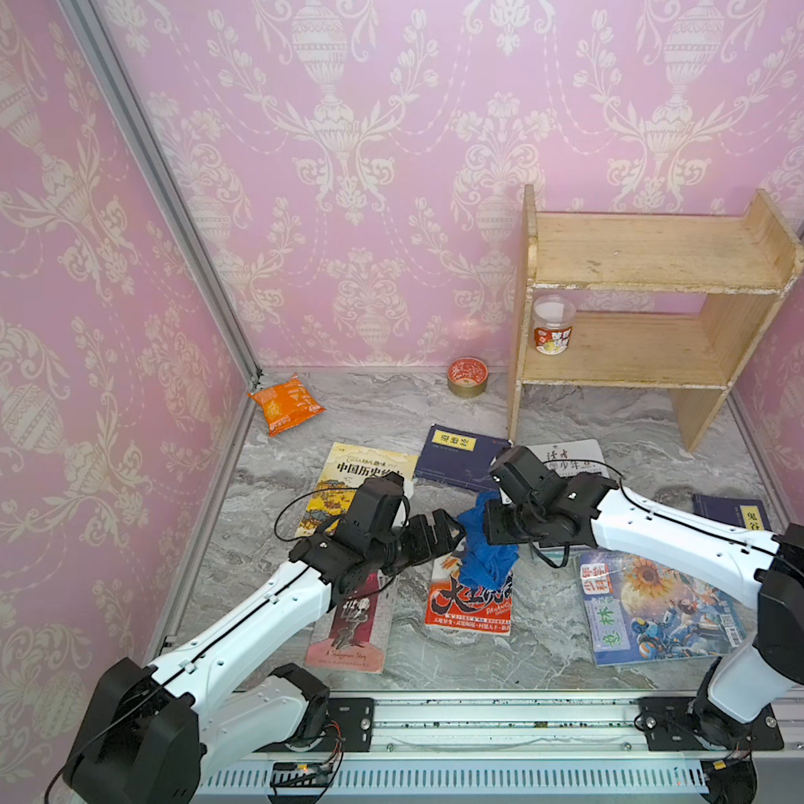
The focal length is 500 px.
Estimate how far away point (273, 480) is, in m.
1.032
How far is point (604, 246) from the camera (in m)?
0.824
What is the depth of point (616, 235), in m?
0.847
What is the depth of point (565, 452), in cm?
107.1
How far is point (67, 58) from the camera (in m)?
0.707
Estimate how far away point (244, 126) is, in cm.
85.0
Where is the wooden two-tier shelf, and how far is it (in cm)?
(741, 265), 78.8 cm
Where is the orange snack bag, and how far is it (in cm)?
(286, 407), 111.2 cm
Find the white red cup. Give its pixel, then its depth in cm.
(554, 316), 94.5 cm
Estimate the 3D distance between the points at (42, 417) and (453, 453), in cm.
67.7
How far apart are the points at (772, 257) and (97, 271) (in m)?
1.049
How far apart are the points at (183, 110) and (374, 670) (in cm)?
97.2
